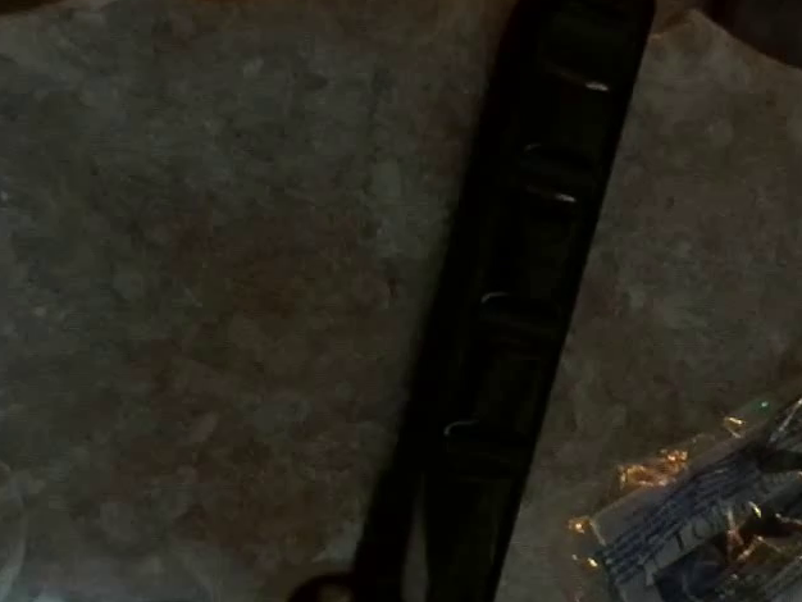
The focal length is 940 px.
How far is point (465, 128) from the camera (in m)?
0.323
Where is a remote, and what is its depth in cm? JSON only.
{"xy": [525, 279], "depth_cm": 31.4}
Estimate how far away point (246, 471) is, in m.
0.322
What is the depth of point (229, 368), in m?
0.313
